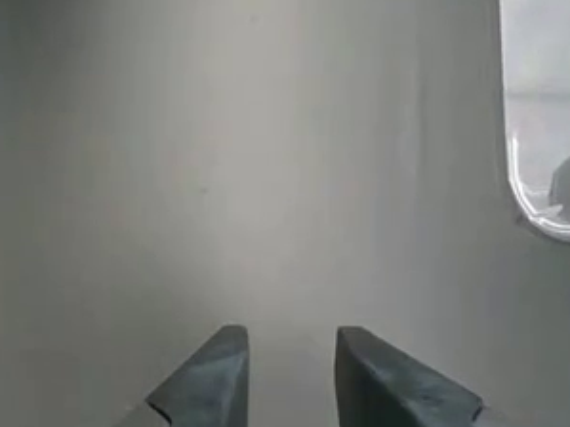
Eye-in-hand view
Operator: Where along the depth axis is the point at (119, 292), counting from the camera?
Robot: roughly 22.5 centimetres
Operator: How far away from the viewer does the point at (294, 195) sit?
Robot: roughly 24.3 centimetres
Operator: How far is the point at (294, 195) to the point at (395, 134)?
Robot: roughly 4.9 centimetres
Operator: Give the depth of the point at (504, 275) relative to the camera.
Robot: roughly 25.4 centimetres
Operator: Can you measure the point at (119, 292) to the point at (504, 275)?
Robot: roughly 15.1 centimetres
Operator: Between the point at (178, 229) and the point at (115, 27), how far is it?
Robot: roughly 8.4 centimetres
